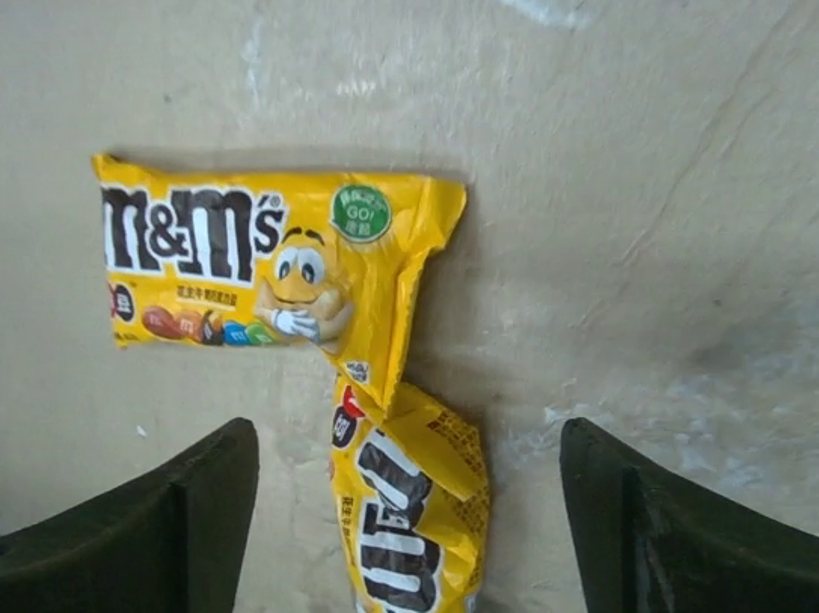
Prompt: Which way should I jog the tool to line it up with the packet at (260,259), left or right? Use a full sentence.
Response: With respect to the fingers, the packet at (260,259) is located on the left.

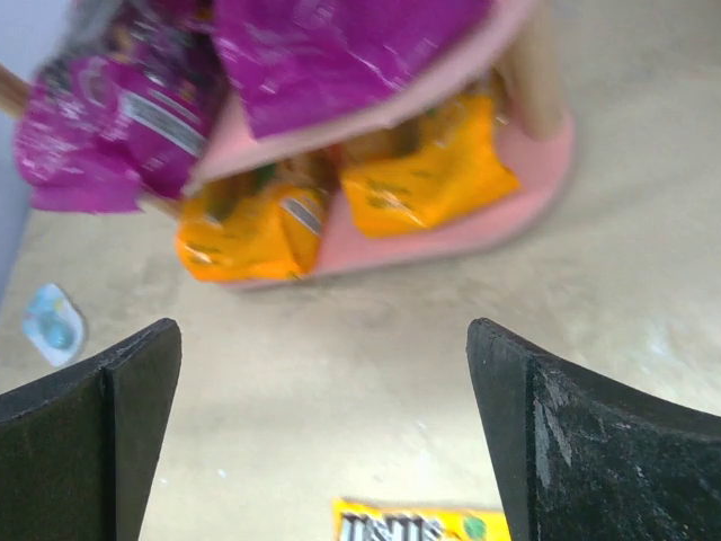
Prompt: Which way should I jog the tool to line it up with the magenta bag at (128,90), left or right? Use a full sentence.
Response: With respect to the fingers, the magenta bag at (128,90) is located on the left.

